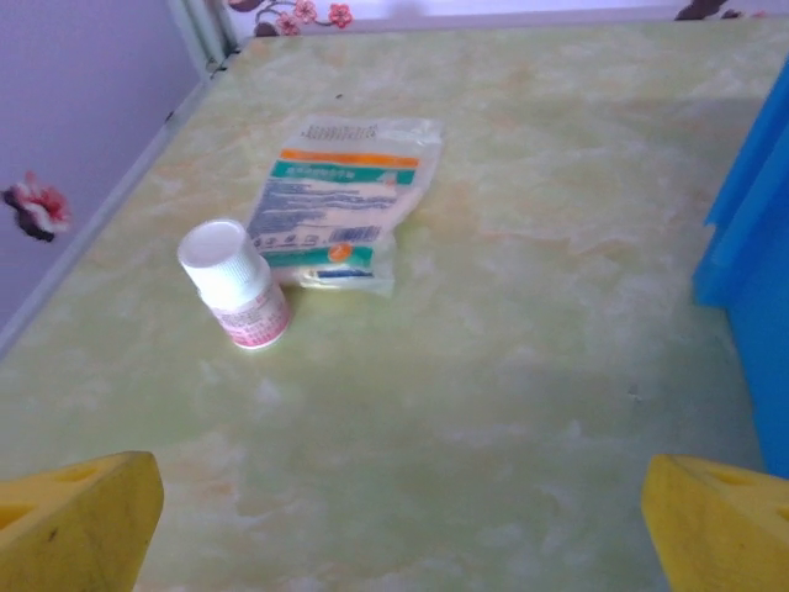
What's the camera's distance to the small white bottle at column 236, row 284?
0.175 m
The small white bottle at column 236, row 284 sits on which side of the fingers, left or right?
left
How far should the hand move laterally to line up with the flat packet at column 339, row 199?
left 0.032 m
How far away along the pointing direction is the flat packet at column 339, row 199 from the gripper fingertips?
0.169 m
